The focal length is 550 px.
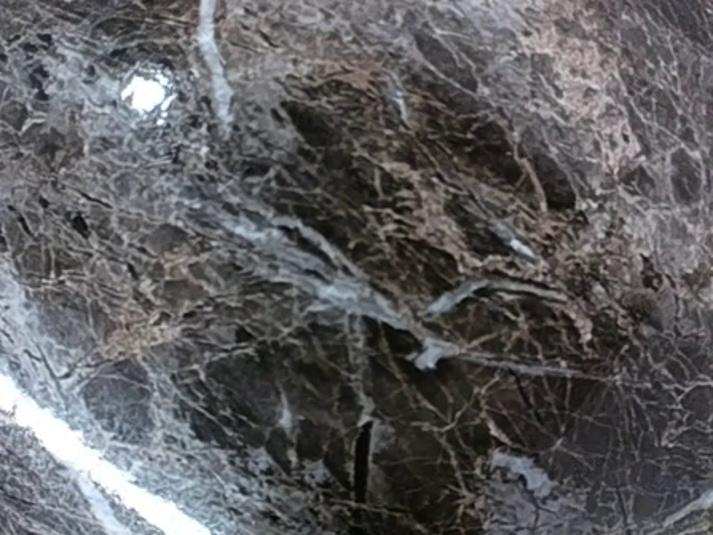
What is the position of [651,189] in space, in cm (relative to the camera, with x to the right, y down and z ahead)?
(5.7, -1.6, 9.5)

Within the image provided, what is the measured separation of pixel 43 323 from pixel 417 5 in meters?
0.096

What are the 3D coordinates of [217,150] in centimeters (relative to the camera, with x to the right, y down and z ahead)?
(-2.5, -2.1, 9.6)

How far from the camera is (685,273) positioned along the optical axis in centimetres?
9.6

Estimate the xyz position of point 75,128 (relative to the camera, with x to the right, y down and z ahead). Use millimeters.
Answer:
(-55, -28, 96)

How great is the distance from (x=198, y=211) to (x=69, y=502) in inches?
2.74

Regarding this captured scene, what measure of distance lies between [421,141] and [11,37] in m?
0.090

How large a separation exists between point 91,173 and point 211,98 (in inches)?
1.09

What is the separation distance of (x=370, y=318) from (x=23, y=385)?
0.075 meters

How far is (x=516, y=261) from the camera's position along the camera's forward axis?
0.317 ft

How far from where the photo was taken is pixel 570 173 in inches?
3.76

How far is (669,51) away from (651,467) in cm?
8.6

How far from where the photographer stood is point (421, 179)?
96 mm

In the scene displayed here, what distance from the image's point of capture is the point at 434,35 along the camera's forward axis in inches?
3.73

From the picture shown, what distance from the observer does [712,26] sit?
93 mm

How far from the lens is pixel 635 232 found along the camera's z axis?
96mm

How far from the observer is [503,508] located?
3.90 inches

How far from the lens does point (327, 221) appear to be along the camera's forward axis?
0.097 m
